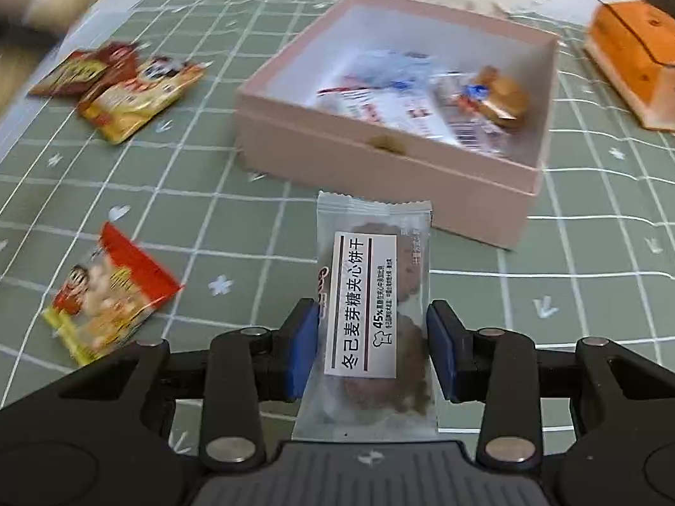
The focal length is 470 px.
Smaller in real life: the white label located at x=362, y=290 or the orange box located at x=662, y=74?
The white label
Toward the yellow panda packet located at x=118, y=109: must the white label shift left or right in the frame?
Left
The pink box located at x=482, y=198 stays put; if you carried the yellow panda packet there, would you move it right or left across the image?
Right
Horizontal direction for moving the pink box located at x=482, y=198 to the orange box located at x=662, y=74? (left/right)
Right
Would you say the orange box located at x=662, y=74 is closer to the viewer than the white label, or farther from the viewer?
Farther
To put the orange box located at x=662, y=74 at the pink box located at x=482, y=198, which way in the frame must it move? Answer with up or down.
Down
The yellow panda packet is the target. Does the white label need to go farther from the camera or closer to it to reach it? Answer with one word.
Farther
